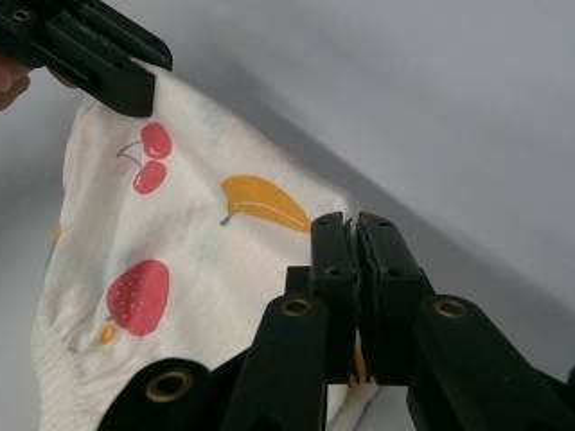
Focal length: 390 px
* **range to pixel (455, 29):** 7 inches
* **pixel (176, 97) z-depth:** 6 inches
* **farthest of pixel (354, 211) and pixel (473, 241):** pixel (473, 241)
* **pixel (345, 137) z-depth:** 7 inches
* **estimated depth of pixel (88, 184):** 7 inches
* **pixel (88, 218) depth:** 7 inches
